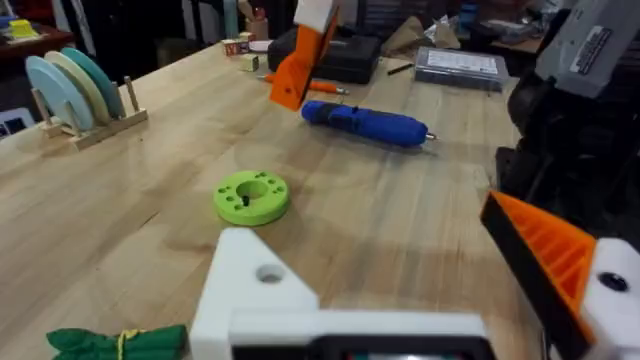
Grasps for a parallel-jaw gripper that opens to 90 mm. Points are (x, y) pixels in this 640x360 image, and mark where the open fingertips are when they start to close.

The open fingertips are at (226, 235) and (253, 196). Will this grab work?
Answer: Yes

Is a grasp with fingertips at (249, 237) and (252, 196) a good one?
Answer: Yes

